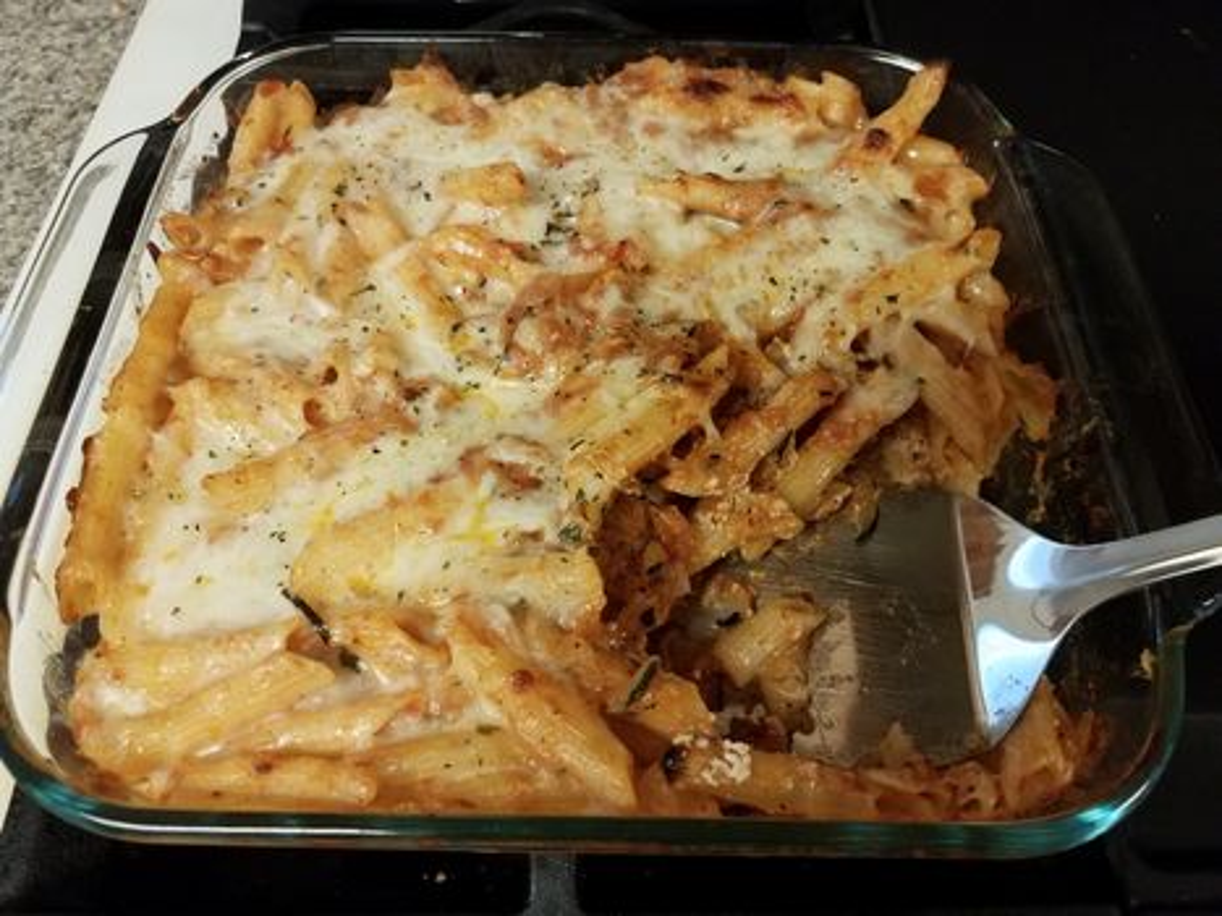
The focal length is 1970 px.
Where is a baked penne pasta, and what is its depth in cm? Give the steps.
Location: (537, 451)
Edge pixels: (66, 616), (1000, 286)
Span in the image = √((1000 − 66)² + (616 − 286)²) = 991 px
Real span ≈ 21.0 cm
Distance = focal length × real span ÷ span in the image = 1970 × 21.0 ÷ 991 = 41.7 cm
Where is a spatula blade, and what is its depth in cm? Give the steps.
Location: (885, 632)
Edge pixels: (883, 503), (935, 762)
Span in the image = √((935 − 883)² + (762 − 503)²) = 264 px
Real span ≈ 5.7 cm
Distance = focal length × real span ÷ span in the image = 1970 × 5.7 ÷ 264 = 42.5 cm
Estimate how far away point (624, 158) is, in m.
0.47
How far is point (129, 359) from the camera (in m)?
0.43
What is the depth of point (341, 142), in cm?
46.9
